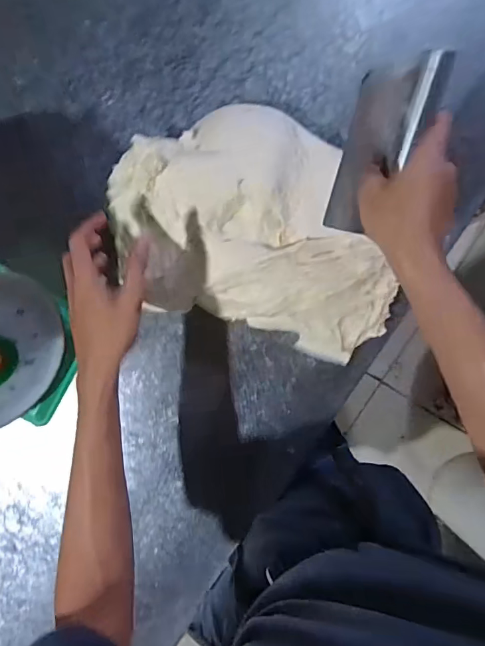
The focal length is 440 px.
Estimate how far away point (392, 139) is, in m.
0.418
